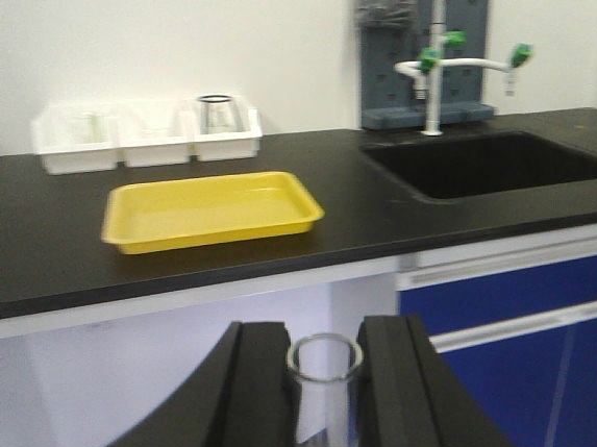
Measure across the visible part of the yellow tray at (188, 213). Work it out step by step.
True span ≈ 34.5 cm
Edges: (105, 221), (314, 202)
Span in pixels = √((314 - 105)² + (221 - 202)²) = 210 px
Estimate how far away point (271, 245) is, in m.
0.822
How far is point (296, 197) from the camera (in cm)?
96.4
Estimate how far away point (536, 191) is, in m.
1.032
